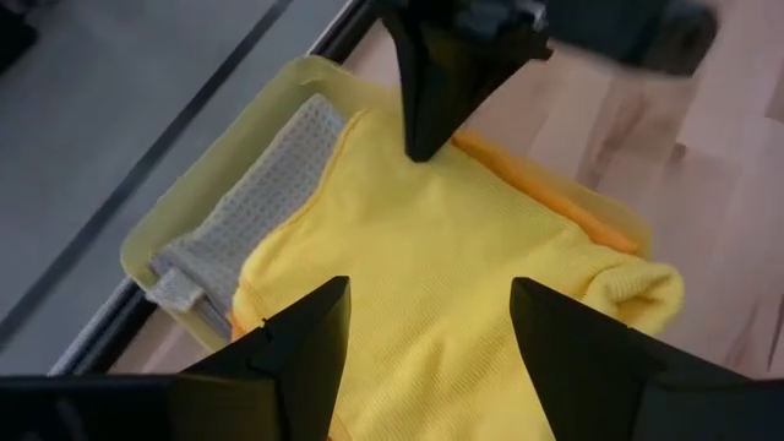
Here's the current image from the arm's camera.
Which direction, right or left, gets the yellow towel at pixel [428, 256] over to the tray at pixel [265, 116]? left
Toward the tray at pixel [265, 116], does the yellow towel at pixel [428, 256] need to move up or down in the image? up
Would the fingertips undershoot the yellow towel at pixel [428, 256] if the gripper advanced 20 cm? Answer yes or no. no
